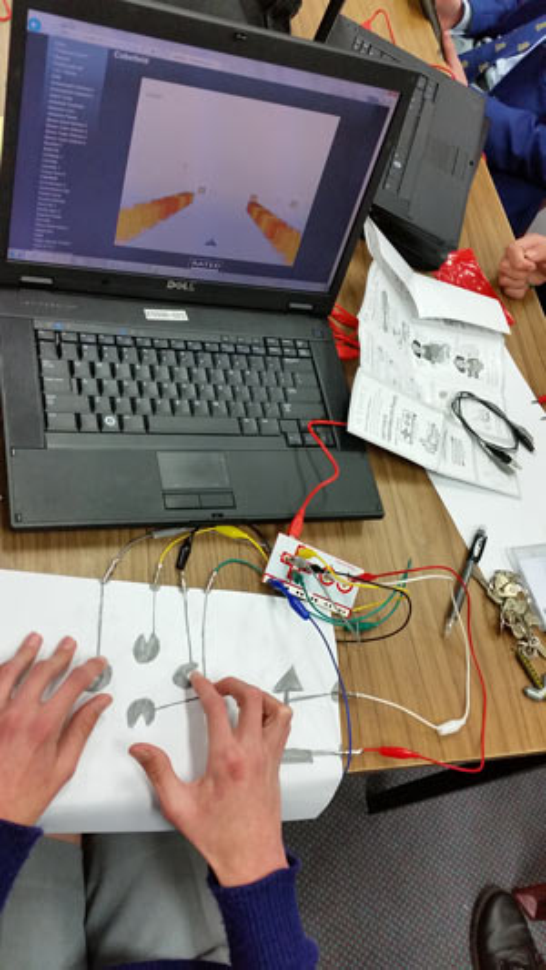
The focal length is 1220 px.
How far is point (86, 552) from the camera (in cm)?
106.5
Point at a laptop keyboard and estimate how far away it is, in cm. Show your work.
Position in the image: (181, 384)
Opposite edges: (42, 377), (323, 399)
Size in the image = sqrt((323 - 42)**2 + (399 - 377)**2) = 282 px
True size ~ 26.5 cm
Distance = focal length * true size / size in the image = 1220 * 26.5 / 282 = 114.6 cm
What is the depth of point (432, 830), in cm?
166.9
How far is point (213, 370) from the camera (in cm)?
116.9
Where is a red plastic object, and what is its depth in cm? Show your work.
Position in the image: (468, 275)
Opposite edges: (446, 259), (514, 319)
Size in the image = sqrt((514 - 446)**2 + (319 - 259)**2) = 91 px
True size ~ 10.7 cm
Distance = focal length * true size / size in the image = 1220 * 10.7 / 91 = 143.5 cm
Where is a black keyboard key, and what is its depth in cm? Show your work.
Position in the image: (192, 426)
Opposite edges: (148, 424), (239, 428)
Size in the image = sqrt((239 - 148)**2 + (428 - 424)**2) = 91 px
True size ~ 8.5 cm
Distance = focal length * true size / size in the image = 1220 * 8.5 / 91 = 114.0 cm
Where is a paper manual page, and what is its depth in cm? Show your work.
Position in the image: (428, 370)
Opposite edges: (374, 224), (465, 479)
Size in the image = sqrt((465 - 374)**2 + (479 - 224)**2) = 271 px
True size ~ 28.9 cm
Distance = focal length * true size / size in the image = 1220 * 28.9 / 271 = 130.1 cm
